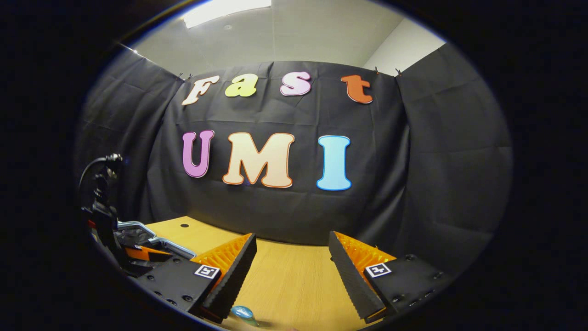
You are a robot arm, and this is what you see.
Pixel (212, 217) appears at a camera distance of 74.9 cm.
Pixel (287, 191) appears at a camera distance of 73.7 cm.
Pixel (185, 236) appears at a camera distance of 52.9 cm.
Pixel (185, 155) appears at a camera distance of 75.5 cm.
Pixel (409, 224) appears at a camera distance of 57.5 cm.
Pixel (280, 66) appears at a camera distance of 83.5 cm.
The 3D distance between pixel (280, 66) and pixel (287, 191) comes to 99.2 cm.
